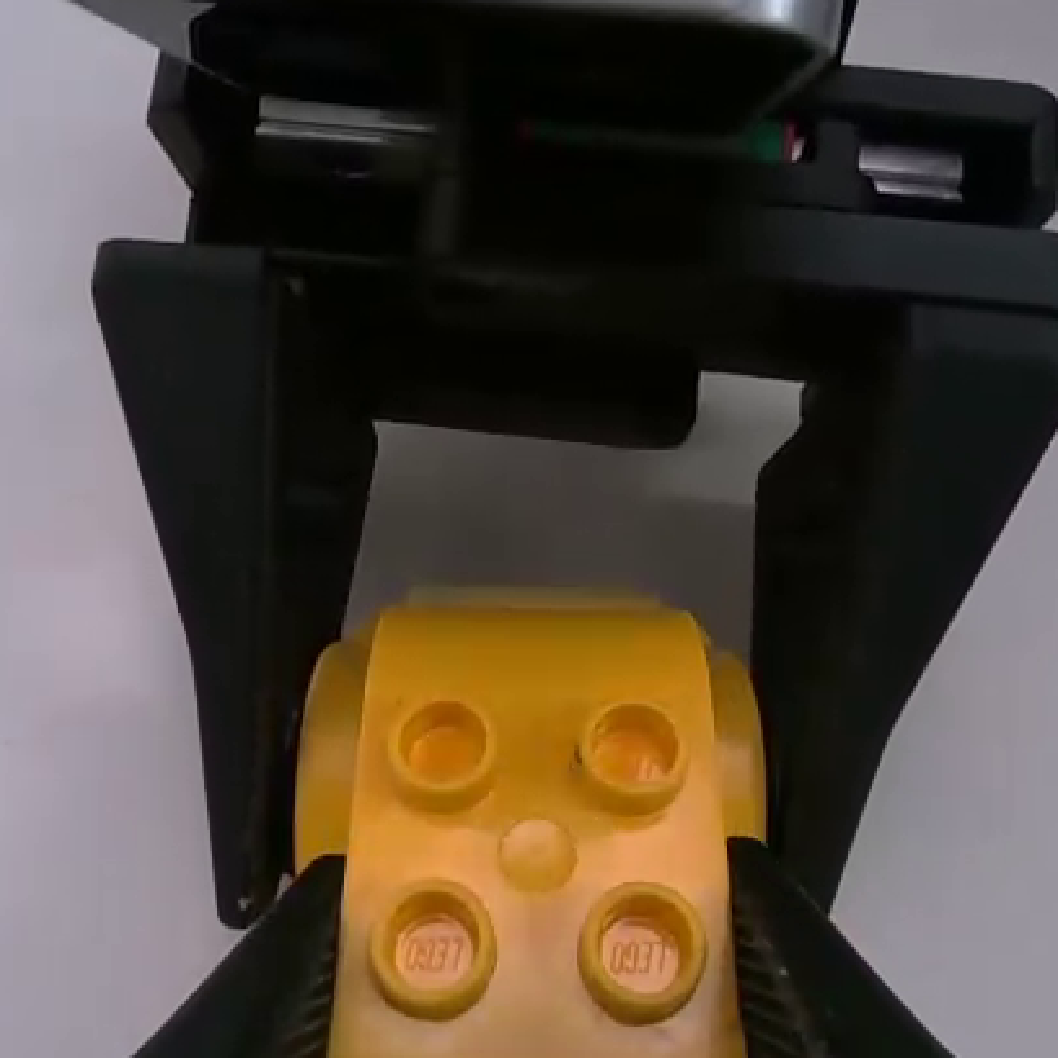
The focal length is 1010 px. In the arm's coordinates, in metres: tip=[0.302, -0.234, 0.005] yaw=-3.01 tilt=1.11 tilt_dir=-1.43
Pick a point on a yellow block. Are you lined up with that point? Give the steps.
Yellow block: pixel (529, 774)
Where the gripper would land if it went straight down: (537, 906)
Offset right in the image ≈ 0.000 m
Offset up in the image ≈ 0.008 m
Image right, in the arm's axes = (cos(yaw), sin(yaw)) = (cos(-3.01), sin(-3.01)) = (-0.991, -0.131)
Image up, in the arm's axes = (-sin(yaw), cos(yaw)) = (0.131, -0.991)
Move = offset right × image right + offset up × image up = 0.000 × (-0.991, -0.131) + 0.008 × (0.131, -0.991) = (0.001, -0.008) m
Target = tip + move = (0.302, -0.234) + (0.001, -0.008) = (0.303, -0.242) m
Length of the move = √(0.001² + (-0.008)²) = 0.008 m
Lined up (within 0.02 m)? 0.008 < 0.02, so yes
